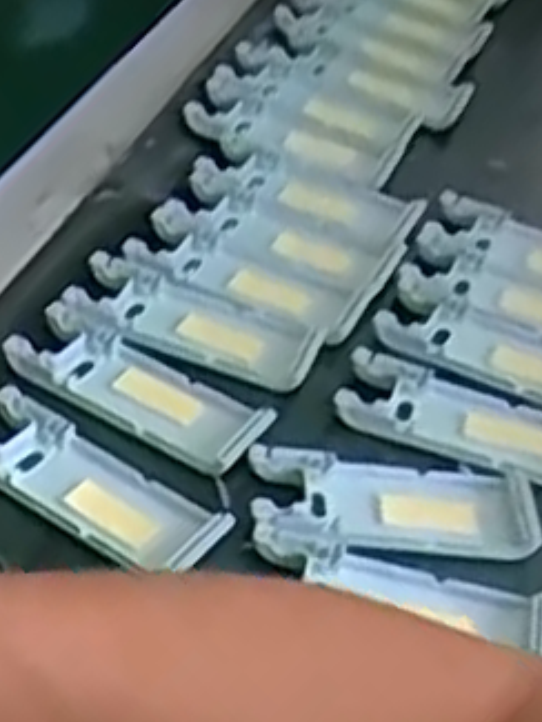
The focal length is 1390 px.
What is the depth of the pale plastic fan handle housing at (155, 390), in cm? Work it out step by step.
Edges: (12, 335), (245, 456)
Physical size ≈ 10.3 cm
Apparent size = √((245 − 12)² + (456 − 335)²) = 263 px
Distance = focal length × physical size / apparent size = 1390 × 10.3 / 263 = 54.4 cm
